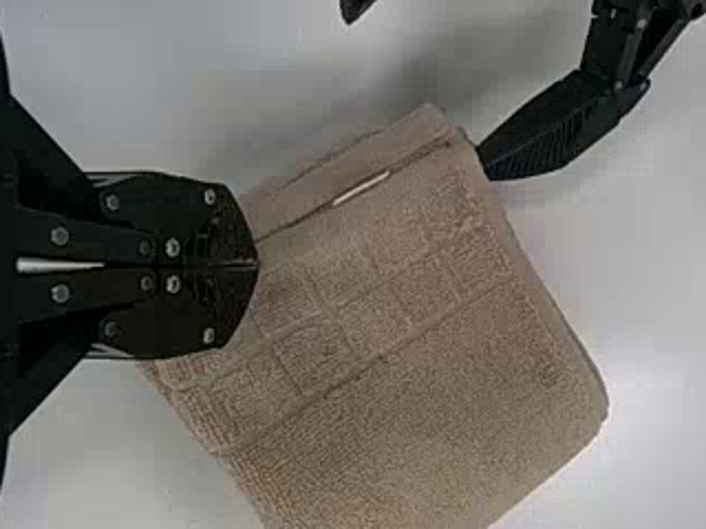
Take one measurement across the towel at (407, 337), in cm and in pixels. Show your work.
Real span: about 17.6 cm
Edges: (205, 448), (532, 269)
Apparent span = sqrt((532 - 205)^2 + (448 - 269)^2) = 373 px
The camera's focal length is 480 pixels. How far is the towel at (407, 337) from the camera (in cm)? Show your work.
Depth = focal length * real span / apparent span = 480 * 17.6 / 373 = 22.6 cm
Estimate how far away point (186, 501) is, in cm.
22.6
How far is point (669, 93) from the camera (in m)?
0.328
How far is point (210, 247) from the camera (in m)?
0.164
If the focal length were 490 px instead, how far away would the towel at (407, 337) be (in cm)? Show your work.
Depth = focal length * real span / apparent span = 490 * 17.6 / 373 = 23.1 cm
